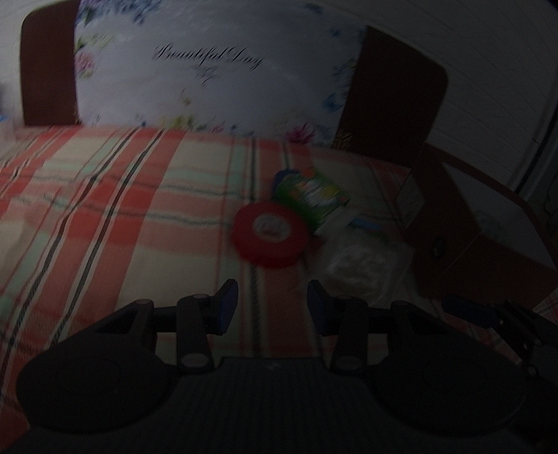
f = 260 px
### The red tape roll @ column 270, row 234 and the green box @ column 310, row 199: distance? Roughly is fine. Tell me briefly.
Around 6 centimetres.

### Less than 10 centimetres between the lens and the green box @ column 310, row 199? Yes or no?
no

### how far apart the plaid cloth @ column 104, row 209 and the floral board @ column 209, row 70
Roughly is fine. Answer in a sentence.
That's roughly 25 centimetres.

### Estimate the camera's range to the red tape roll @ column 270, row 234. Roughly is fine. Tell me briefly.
Around 23 centimetres.

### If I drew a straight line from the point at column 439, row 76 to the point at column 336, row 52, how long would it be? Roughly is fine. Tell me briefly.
approx 22 centimetres

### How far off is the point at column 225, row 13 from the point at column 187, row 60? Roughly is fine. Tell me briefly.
Just about 9 centimetres.

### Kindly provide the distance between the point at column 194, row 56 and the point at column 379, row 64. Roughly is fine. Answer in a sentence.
They're about 29 centimetres apart.

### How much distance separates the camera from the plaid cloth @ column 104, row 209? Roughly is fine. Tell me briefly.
Roughly 22 centimetres from the viewpoint.

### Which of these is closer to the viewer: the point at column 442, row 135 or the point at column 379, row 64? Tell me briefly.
The point at column 379, row 64.

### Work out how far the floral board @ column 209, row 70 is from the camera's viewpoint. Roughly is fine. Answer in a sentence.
Its depth is about 33 centimetres.

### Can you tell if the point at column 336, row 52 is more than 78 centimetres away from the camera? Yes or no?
no

